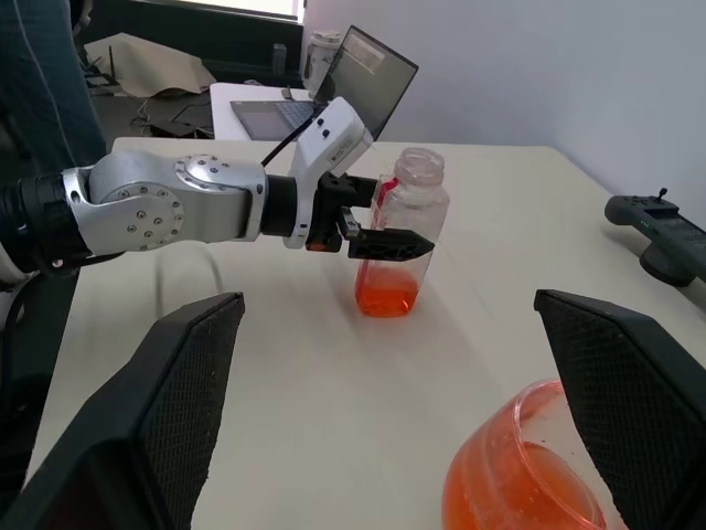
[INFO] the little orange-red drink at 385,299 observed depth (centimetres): 39.9
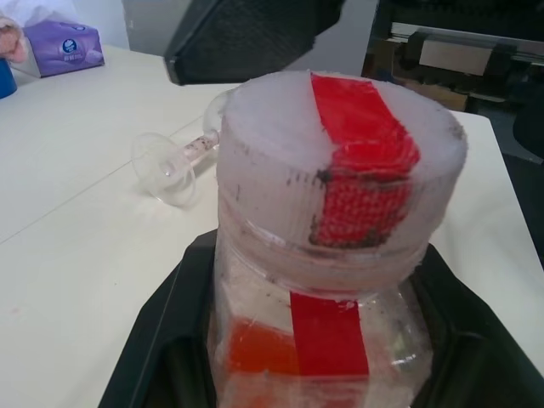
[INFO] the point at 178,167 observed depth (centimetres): 32.8
